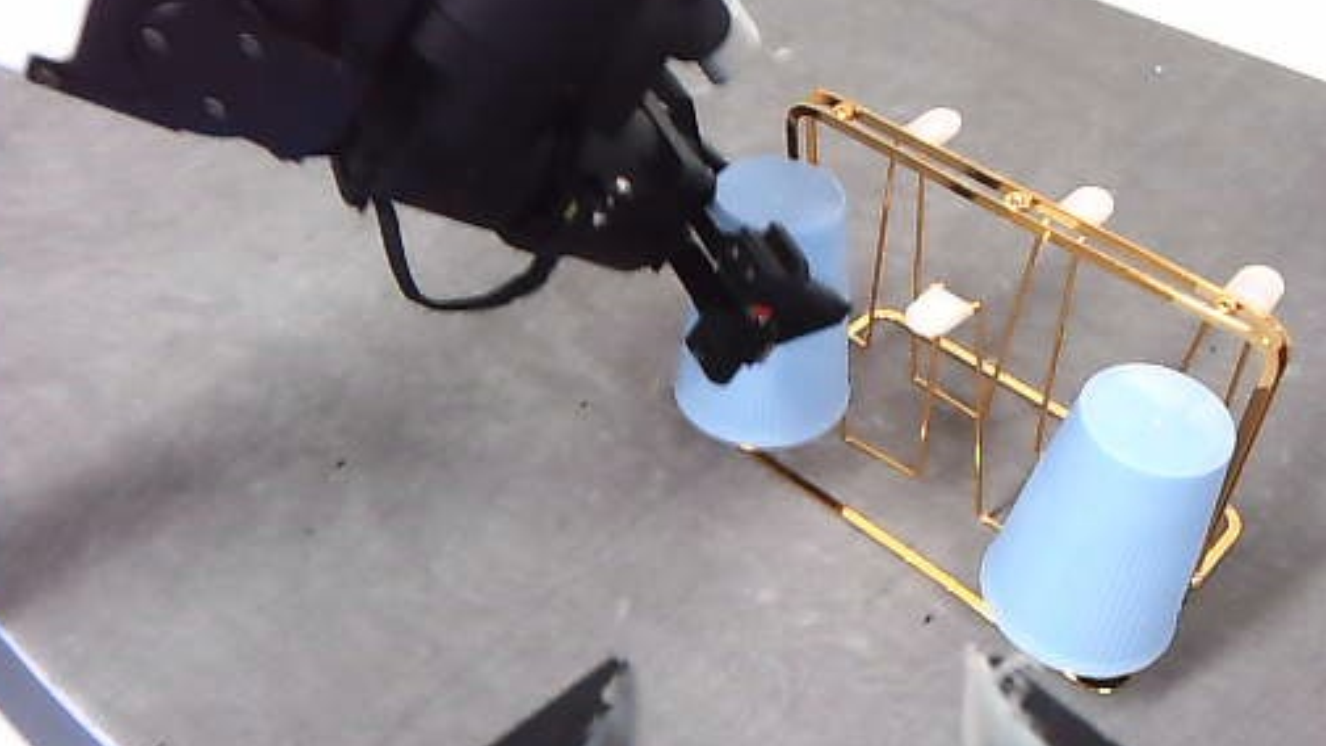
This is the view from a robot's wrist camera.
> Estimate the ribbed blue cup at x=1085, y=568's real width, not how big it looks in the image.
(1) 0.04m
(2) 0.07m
(2)
